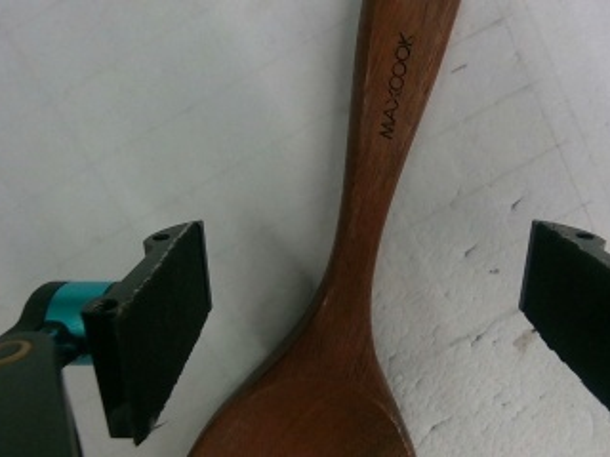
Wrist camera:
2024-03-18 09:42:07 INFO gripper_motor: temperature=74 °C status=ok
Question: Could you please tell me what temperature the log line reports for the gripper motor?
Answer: 74 °C

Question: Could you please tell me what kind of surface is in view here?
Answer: It is a pale, whitish surface with faint lines and some small dark nicks or marks.

Question: Is the distance from the camera to the spoon at x=366, y=286 greater than the distance to the surface at x=77, y=238?
Answer: no

Question: i need the depth for the surface at x=549, y=206
A rough figure will do.
Answer: 116 millimetres

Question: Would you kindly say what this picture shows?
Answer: The picture shows part of a brown wooden utensil with MAXCOOK written on its handle, lying between the dark jaws of a gripper.

Question: the depth at the surface at x=286, y=406? A rough figure will do.
Answer: 95 millimetres

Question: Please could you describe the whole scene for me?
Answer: A brown wooden utensil, which looks like a spoon, lies on a pale, marked surface, with its handle running up out of the top of the view and its wider end cut off at the bottom. Dark gripper jaws come in from the left and right, and there is a teal part beside the left one.

